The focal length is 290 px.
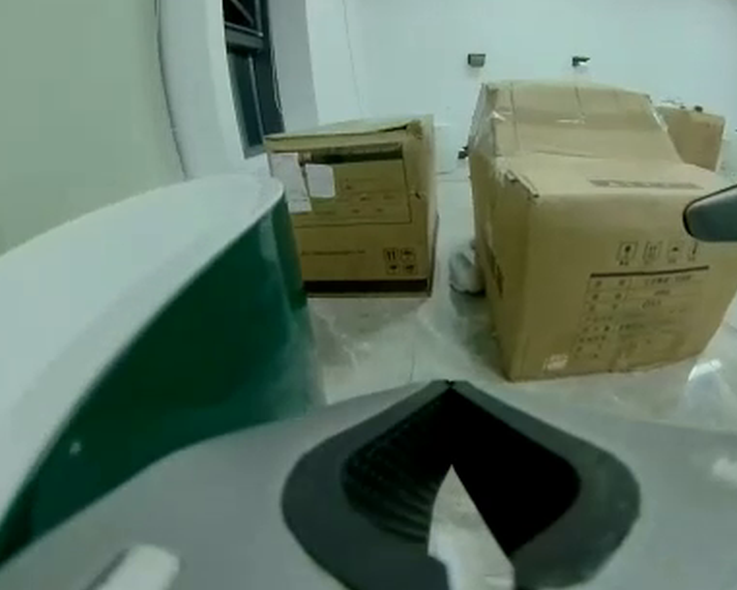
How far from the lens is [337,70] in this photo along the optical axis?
5.110 feet

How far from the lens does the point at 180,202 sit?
0.46 meters

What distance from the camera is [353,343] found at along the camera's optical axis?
33.15 inches

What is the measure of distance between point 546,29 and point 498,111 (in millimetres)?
2467

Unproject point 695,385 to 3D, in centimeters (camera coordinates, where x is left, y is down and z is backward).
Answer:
(-73.8, 26.8, -42.8)

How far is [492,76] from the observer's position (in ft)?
6.65

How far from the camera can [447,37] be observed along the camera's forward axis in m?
1.92

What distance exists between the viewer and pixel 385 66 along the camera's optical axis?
7.168ft

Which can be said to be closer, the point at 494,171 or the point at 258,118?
the point at 494,171

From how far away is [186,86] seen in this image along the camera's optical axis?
2.427ft

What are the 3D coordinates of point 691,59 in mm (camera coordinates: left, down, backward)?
(-3214, -2341, -1189)

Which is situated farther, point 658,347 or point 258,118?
point 258,118

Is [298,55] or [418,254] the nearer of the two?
[418,254]

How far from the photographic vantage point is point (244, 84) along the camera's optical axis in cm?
136.6

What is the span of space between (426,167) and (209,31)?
0.79 m

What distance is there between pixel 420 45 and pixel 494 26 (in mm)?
712

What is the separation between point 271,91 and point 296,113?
7.59 inches

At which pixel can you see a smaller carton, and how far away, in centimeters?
(349, 204), 80.0 centimeters
